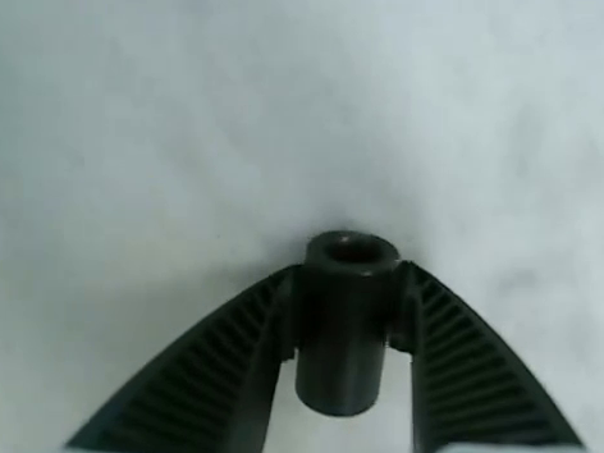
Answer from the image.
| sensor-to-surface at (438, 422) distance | 3.5 inches |
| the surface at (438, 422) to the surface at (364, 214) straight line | 1.9 inches |
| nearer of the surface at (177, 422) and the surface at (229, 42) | the surface at (177, 422) |
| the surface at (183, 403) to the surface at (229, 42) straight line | 2.6 inches |
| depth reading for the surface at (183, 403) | 3.8 inches |
